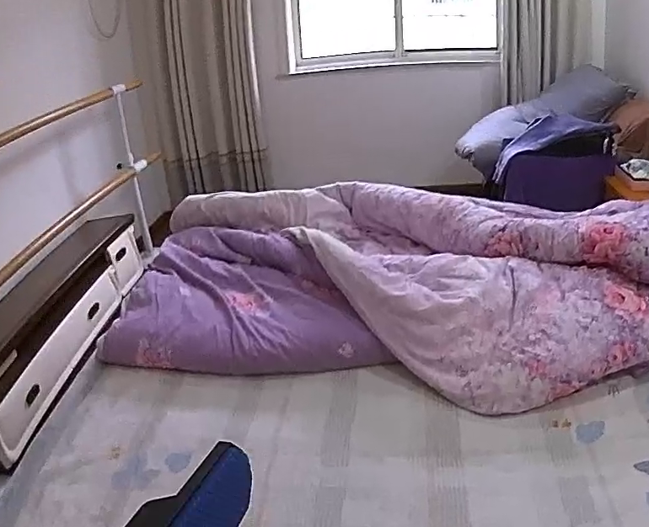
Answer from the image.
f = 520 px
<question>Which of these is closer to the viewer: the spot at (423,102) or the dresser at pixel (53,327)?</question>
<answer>The dresser at pixel (53,327) is nearer.</answer>
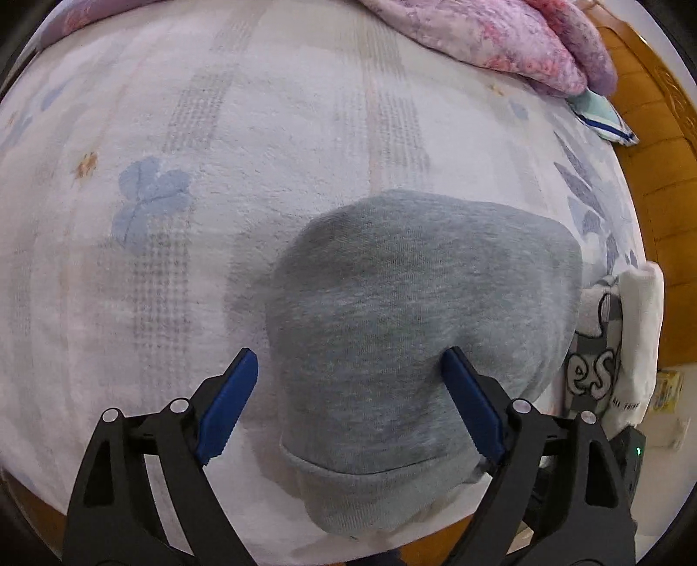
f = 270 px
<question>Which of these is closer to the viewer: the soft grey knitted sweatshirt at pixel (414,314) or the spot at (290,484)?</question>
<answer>The soft grey knitted sweatshirt at pixel (414,314) is nearer.</answer>
